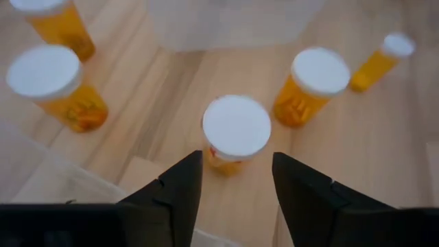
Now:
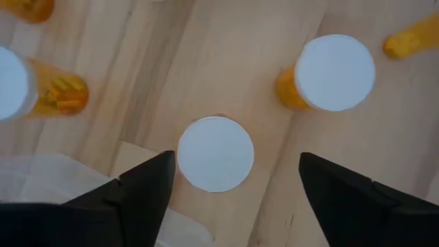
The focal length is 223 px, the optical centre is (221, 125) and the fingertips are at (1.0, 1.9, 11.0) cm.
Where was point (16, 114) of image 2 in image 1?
[54, 93]
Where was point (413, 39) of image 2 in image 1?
[366, 77]
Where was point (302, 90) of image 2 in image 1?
[300, 80]
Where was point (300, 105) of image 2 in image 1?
[296, 121]
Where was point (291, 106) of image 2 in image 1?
[289, 123]
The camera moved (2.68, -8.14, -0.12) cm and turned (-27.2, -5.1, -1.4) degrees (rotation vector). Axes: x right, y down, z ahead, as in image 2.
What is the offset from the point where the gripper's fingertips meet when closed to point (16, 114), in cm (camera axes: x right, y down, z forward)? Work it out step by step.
In image 1: (54, 93)
Lens distortion: small
With the camera's turn undone = (54, 93) rotated by (27.2, 5.1, 1.4) degrees = (55, -31)
Parallax in y = -31 - 114 = -145 px
Pixels from centre = -31 - 125 = -156 px
Depth = (focal length · move down - pixels from centre · move ahead) / parallax = (223 · (-8.14) - (-156) · (-0.12)) / (-145) = (-1815.22 - 18.72) / (-145) = -1833.94 / (-145) = 12.6 cm
Right of the camera = (x - centre x) · depth / focal length = (16 - 221) · 12.6 / 223 = -11.6 cm
Down from the camera = (y - centre y) · depth / focal length = (114 - 125) · 12.6 / 223 = -0.6 cm
From the fingertips = (right, down, depth) - fingertips = (-11.6, -0.6, 12.6) - (1.0, 1.9, 11.0) = (-12.6, -2.5, 1.6) cm
Between the fingers? no
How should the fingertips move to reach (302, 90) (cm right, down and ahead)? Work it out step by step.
In image 1: (300, 80)
Lens distortion: small
With the camera's turn undone = (300, 80) rotated by (27.2, 5.1, 1.4) degrees = (351, -55)
Parallax in y = -55 - 90 = -145 px
Pixels from centre = -55 - 125 = -180 px
Depth = (focal length · move down - pixels from centre · move ahead) / parallax = (223 · (-8.14) - (-180) · (-0.12)) / (-145) = (-1815.22 - 21.6) / (-145) = -1836.82 / (-145) = 12.7 cm
Right of the camera = (x - centre x) · depth / focal length = (302 - 221) · 12.7 / 223 = 4.6 cm
Down from the camera = (y - centre y) · depth / focal length = (90 - 125) · 12.7 / 223 = -2.0 cm
From the fingertips = (right, down, depth) - fingertips = (4.6, -2.0, 12.7) - (1.0, 1.9, 11.0) = (3.6, -3.9, 1.7) cm
Between the fingers? no
